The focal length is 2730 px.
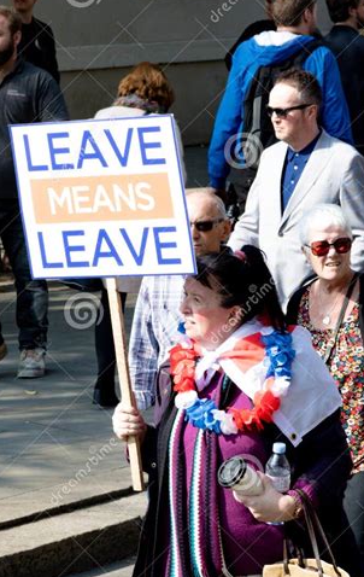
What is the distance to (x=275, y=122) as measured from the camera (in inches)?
440

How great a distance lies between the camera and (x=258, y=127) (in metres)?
14.2

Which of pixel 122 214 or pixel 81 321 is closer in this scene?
pixel 122 214

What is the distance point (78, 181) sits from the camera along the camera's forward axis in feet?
23.1

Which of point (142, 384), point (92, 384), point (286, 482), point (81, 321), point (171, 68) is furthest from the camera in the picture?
point (171, 68)

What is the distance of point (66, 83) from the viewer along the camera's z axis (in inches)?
1239

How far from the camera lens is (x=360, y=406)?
8911 millimetres

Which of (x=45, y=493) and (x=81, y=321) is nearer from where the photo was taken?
(x=45, y=493)

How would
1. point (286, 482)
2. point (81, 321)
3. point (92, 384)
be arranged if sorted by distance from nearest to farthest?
1. point (286, 482)
2. point (92, 384)
3. point (81, 321)

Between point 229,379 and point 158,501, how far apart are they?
37 centimetres

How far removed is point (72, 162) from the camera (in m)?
7.06

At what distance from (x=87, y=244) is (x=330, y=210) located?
7.70 feet

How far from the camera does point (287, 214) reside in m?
11.3

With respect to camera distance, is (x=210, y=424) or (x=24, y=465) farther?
(x=24, y=465)

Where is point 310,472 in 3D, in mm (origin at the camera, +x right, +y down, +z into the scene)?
(324, 464, 6915)

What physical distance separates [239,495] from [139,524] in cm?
474

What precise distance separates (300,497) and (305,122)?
14.9 feet

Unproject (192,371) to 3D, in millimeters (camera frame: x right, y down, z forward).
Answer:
(27, 216, 7148)

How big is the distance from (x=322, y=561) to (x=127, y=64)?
25.9 meters

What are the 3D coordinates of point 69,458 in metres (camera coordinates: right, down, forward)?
(-0.52, 0.78, 12.62)

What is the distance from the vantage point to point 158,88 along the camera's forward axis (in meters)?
13.9

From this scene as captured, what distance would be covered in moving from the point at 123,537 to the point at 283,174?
5.39 ft

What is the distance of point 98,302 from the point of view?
19.4 metres
